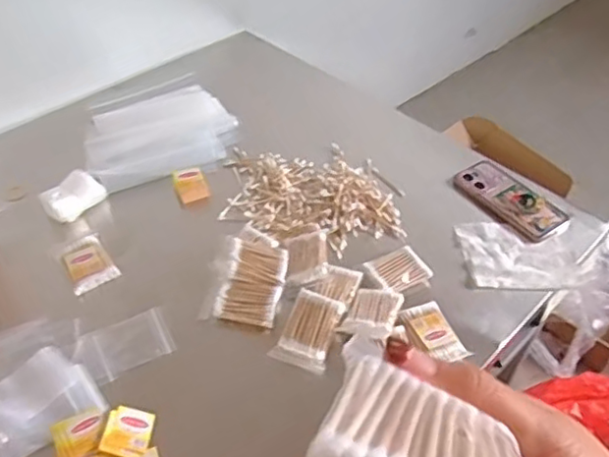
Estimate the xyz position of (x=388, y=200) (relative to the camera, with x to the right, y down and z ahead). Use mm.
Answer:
(118, -39, 872)

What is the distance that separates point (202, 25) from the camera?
1.18 m

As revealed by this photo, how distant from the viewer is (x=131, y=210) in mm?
868

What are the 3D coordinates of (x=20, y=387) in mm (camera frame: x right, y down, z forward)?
(-301, 169, 646)

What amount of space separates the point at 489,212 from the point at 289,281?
12.83 inches

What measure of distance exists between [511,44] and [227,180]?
5.263 ft

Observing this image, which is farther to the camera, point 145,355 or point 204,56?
point 204,56

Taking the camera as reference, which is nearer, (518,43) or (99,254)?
(99,254)

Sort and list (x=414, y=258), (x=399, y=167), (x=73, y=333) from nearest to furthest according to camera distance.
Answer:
(x=73, y=333) < (x=414, y=258) < (x=399, y=167)

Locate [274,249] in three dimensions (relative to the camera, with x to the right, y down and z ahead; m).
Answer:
(-0.039, 0.026, 0.785)

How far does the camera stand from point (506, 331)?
0.74 meters

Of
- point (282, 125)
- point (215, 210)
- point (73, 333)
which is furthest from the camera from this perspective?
point (282, 125)

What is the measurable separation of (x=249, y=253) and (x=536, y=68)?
65.68 inches

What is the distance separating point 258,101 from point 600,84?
1.34 meters

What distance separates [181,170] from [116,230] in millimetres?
125

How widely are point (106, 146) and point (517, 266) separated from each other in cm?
60.3

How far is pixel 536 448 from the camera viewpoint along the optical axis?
0.20 metres

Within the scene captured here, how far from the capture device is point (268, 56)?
1.13 m

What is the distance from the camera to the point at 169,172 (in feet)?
2.89

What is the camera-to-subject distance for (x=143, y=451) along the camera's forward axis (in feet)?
2.03

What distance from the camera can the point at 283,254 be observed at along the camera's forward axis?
782 mm

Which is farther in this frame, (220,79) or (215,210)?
(220,79)

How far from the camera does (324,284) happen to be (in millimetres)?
759
